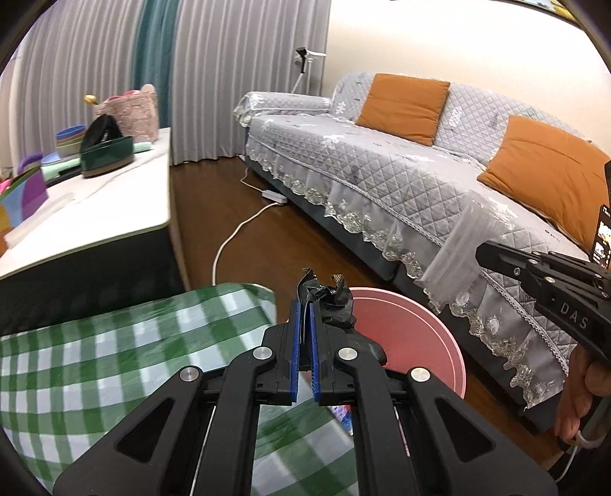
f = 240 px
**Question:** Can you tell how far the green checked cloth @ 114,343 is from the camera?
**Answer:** 17.9 cm

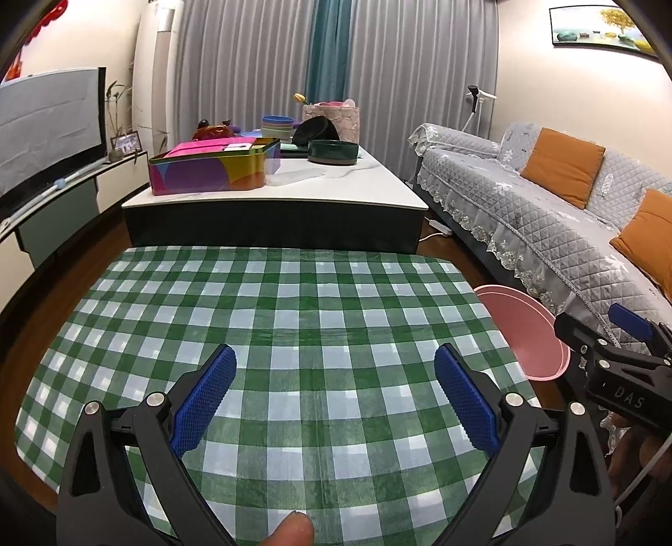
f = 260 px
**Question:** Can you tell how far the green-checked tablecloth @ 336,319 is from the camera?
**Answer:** 32.9 cm

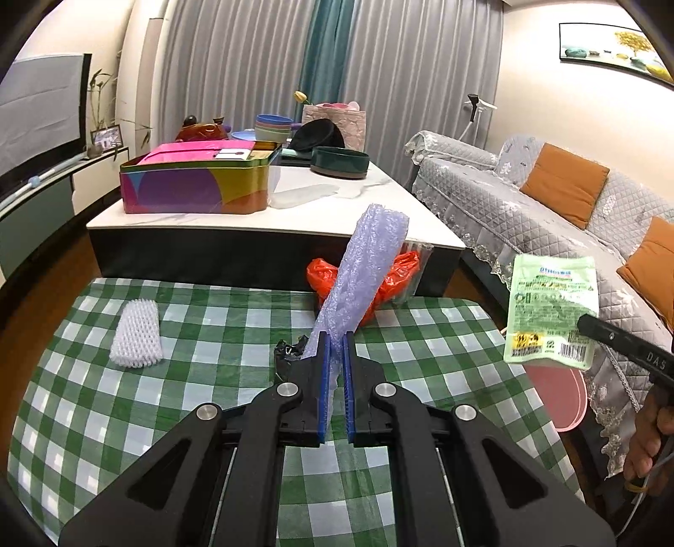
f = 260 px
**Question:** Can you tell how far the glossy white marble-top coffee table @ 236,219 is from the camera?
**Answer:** 31.5 cm

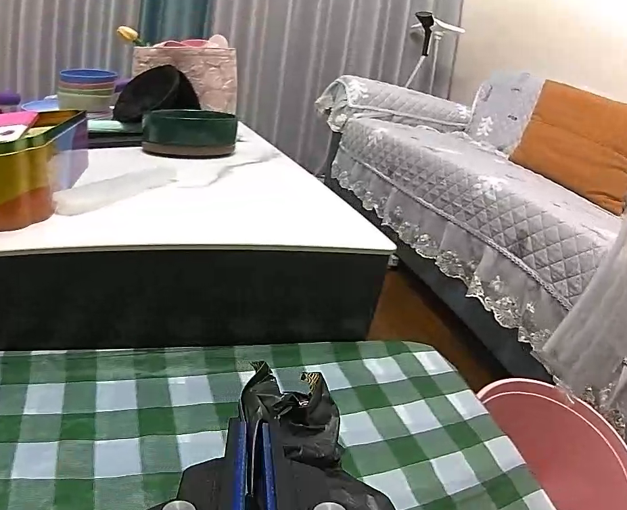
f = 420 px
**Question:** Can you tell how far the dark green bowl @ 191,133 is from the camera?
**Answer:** 54.2 cm

